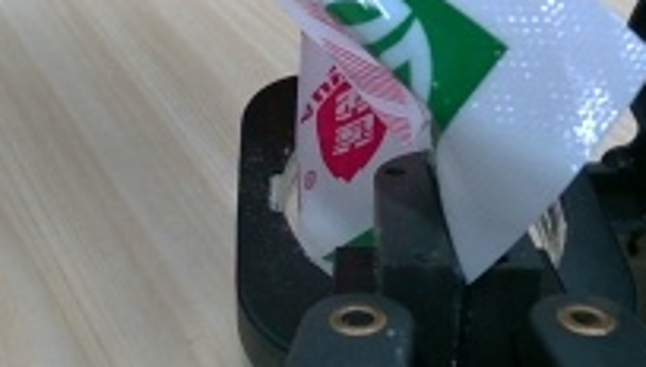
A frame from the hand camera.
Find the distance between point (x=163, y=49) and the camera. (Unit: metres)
0.292

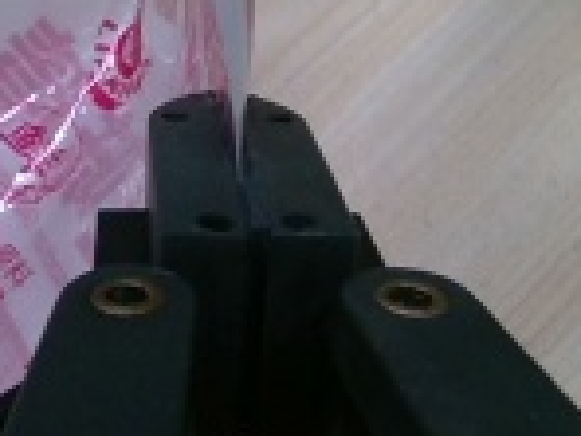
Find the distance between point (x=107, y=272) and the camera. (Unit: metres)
0.078

